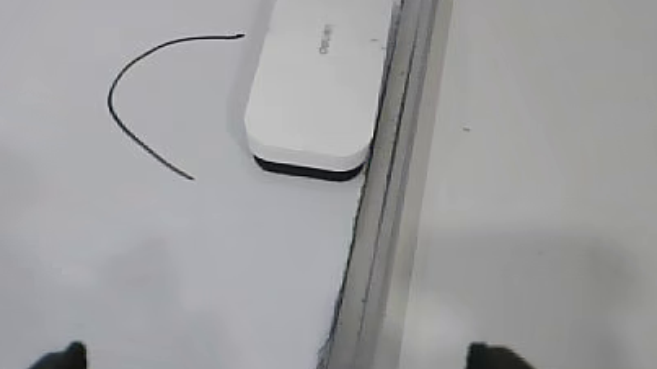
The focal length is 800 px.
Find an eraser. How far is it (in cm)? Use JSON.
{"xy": [318, 77], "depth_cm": 38.9}
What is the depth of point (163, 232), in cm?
36.9
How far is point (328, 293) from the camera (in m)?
0.347
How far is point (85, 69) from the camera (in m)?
0.432
